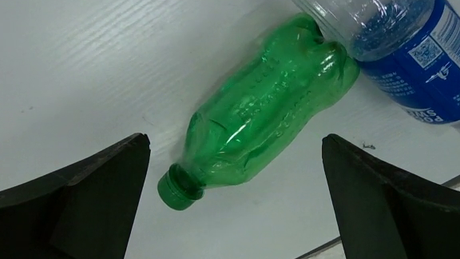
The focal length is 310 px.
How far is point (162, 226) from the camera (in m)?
0.27
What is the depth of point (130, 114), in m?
0.24
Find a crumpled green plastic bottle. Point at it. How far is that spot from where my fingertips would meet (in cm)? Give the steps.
Where the fingertips would meet: at (235, 135), depth ≈ 14.9 cm
Crumpled green plastic bottle: at (262, 113), depth ≈ 20.0 cm
Forward = object depth − fingertip depth = 20.0 − 14.9 = 5.1 cm
Right of the fingertips ≈ 1.5 cm
Down from the fingertips ≈ -0.9 cm
Straight-line distance = √(forward² + right² + down²) = √(5.1² + 1.5² + (-0.9)²) = 5.4 cm
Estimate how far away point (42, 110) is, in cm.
23.2
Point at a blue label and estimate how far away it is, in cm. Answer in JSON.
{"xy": [426, 61], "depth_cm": 17.5}
